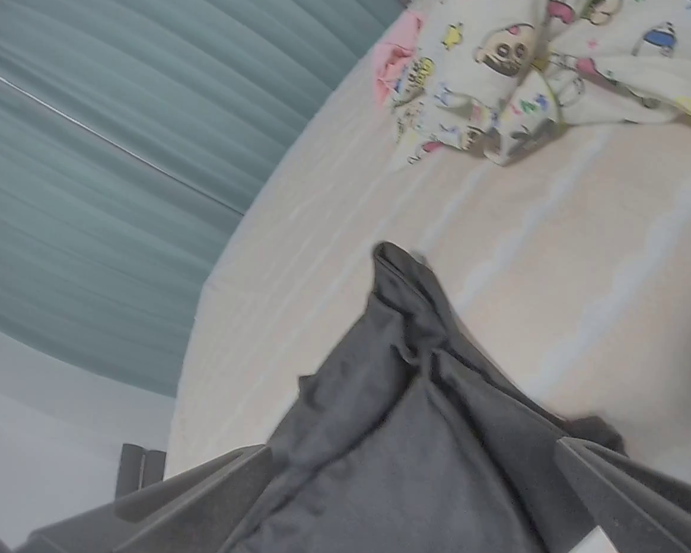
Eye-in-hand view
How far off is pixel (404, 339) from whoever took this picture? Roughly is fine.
198 millimetres
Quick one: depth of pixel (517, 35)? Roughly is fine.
156 millimetres
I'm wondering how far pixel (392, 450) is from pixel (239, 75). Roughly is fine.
1627 millimetres
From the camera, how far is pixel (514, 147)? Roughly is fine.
191 millimetres
